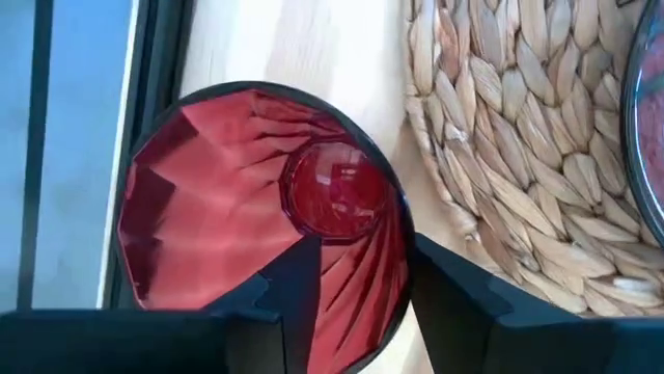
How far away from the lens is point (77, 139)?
0.260 meters

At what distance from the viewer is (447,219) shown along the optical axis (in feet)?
0.681

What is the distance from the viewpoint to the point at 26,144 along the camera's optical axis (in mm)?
272

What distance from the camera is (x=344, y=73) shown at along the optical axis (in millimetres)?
209

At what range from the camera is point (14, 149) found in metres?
0.275

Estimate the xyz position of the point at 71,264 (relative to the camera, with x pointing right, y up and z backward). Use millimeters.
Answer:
(-222, -62, -280)

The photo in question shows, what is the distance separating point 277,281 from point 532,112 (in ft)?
0.577

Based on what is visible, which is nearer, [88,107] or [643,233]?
[643,233]

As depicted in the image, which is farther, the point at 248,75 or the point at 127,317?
the point at 248,75

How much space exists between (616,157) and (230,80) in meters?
0.229

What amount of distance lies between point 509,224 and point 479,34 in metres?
0.110

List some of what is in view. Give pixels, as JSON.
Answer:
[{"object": "red cup", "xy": [259, 212]}]

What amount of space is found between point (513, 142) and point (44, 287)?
0.384m

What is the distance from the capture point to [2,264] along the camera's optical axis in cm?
29.6

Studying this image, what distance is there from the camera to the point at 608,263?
18.2cm

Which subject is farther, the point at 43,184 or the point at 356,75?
the point at 43,184

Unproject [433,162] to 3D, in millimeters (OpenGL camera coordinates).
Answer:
(60, 17, -205)

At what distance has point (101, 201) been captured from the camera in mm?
264
